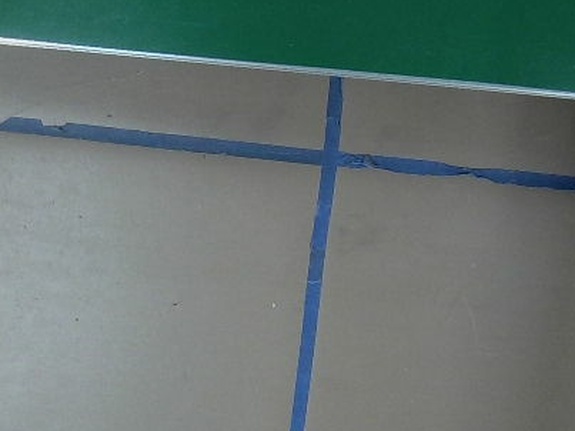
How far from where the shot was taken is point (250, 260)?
45.1 cm

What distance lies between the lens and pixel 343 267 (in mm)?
452

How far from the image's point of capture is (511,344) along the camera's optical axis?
0.46m

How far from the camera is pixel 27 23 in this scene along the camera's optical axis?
1.176 feet

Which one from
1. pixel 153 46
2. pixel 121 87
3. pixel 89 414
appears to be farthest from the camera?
pixel 89 414

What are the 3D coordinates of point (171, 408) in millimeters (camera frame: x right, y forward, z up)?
(-81, 463, -136)

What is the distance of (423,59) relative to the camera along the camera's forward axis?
364 mm

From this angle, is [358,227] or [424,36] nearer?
[424,36]

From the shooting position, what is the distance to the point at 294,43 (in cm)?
36.2

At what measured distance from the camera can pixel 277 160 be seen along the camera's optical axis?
443mm

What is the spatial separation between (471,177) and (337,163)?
0.09 m

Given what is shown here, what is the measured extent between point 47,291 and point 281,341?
16.3 centimetres

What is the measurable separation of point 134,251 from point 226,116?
11.0cm

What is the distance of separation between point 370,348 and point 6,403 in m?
0.26

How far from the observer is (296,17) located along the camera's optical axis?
0.36 m

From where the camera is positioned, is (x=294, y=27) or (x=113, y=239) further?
(x=113, y=239)

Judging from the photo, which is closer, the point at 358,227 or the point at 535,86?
the point at 535,86

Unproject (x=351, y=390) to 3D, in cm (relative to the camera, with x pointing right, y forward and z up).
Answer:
(4.5, 46.3, -12.3)

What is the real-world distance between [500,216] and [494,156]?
41 mm

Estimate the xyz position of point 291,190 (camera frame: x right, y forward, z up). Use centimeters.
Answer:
(0.3, 44.5, 1.7)

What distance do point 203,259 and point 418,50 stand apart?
196mm

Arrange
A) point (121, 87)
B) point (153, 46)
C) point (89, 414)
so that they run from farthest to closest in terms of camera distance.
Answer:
point (89, 414) > point (121, 87) > point (153, 46)

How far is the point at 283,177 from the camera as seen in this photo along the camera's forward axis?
44.4 cm
